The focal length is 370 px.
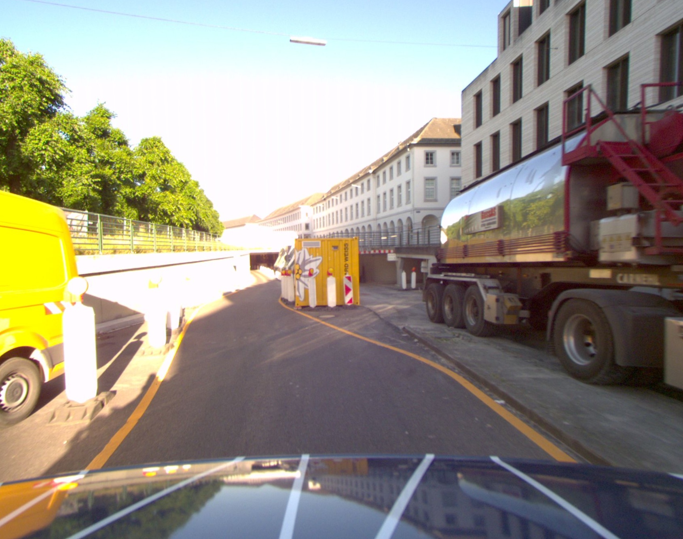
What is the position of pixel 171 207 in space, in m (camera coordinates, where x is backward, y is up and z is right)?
(-28.72, 5.08, -14.00)

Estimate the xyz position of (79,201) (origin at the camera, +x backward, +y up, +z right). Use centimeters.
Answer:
(-2784, 547, -2133)

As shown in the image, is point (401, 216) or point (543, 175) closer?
point (543, 175)

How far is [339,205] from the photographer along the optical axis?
247 ft

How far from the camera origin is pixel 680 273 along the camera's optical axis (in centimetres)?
405

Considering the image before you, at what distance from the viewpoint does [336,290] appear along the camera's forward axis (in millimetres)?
13896

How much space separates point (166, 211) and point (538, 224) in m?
30.0

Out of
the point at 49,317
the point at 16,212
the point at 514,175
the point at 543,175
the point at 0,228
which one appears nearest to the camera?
the point at 0,228

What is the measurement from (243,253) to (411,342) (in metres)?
33.9

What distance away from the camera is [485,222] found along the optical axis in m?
7.33

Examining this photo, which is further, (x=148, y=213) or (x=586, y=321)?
(x=148, y=213)

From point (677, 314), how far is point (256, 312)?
12.1m

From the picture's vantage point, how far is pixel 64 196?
2806 cm

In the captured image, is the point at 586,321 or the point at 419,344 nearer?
the point at 586,321

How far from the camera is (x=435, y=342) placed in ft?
24.6

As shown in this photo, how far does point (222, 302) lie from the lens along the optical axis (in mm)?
19207

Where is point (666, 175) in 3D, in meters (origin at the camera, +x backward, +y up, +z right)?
(-4.38, 1.01, 3.48)

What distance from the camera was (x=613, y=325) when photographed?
4136mm

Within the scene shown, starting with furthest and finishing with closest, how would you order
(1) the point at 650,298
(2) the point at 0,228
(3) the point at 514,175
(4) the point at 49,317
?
(3) the point at 514,175 → (1) the point at 650,298 → (4) the point at 49,317 → (2) the point at 0,228

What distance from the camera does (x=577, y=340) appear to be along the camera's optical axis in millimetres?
4786

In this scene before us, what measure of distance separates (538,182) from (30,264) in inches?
275

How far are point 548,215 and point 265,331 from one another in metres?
6.86

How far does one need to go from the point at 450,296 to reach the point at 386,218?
1756 inches
